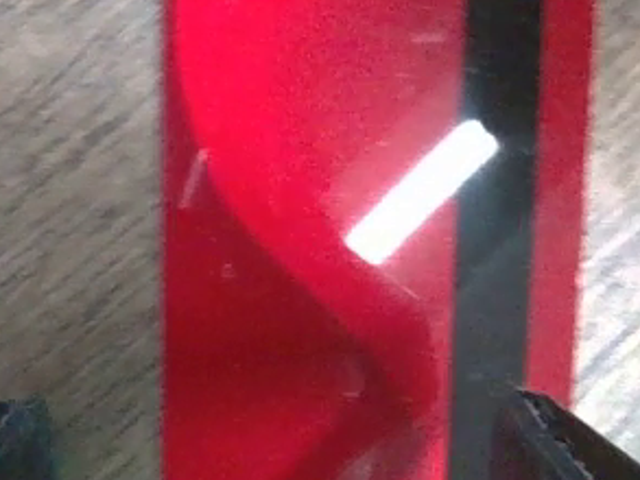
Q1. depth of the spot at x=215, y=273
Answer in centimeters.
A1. The camera is 10.0 centimeters from the spot at x=215, y=273.

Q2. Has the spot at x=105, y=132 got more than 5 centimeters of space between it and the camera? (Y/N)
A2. Y

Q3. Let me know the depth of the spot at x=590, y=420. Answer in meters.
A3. It's about 0.120 meters away.

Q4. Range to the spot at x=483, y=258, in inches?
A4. The depth is 4.3 inches.

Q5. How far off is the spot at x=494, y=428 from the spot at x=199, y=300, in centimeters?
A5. Estimated: 4.0 centimeters.

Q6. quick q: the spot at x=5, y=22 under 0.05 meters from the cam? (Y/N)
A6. N

